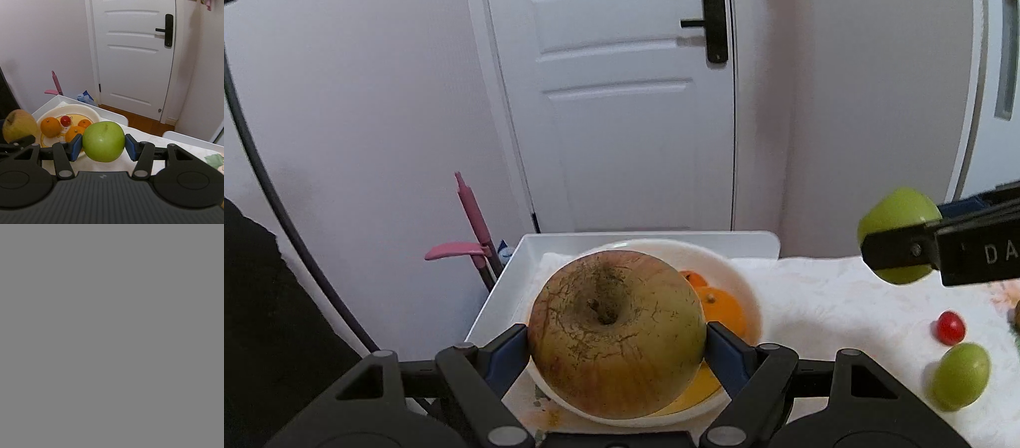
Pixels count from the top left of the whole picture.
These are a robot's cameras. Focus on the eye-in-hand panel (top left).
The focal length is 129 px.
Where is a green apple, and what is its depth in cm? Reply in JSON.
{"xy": [103, 141], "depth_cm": 11.6}
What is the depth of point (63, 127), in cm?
36.5
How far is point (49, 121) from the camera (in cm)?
32.4
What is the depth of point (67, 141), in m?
0.280
